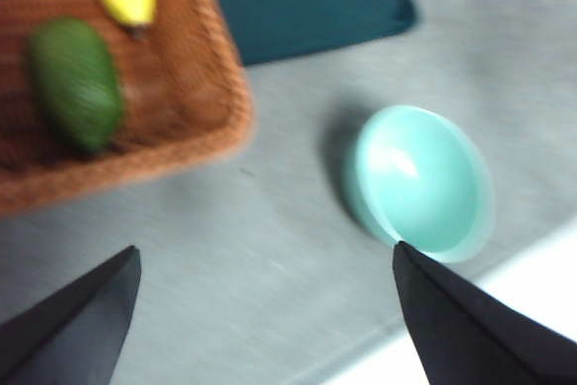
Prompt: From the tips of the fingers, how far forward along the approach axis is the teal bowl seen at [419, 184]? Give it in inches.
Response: 10.5 inches

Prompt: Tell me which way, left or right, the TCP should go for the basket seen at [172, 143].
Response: left

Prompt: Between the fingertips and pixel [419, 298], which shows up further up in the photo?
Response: the fingertips

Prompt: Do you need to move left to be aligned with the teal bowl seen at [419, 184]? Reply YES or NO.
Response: NO

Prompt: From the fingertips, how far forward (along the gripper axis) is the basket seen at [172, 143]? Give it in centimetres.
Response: 16.4 centimetres

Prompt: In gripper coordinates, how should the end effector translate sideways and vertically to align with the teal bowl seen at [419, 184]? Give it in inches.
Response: right: 5.4 inches / down: 4.0 inches

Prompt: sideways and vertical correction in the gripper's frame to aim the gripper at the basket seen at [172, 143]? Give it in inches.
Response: left: 2.5 inches / down: 1.0 inches

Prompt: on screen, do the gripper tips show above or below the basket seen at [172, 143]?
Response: below

